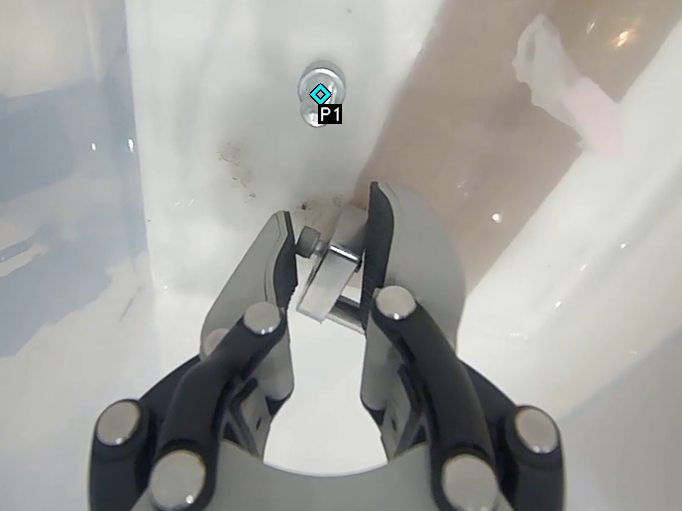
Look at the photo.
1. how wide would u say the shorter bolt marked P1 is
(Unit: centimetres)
1.3
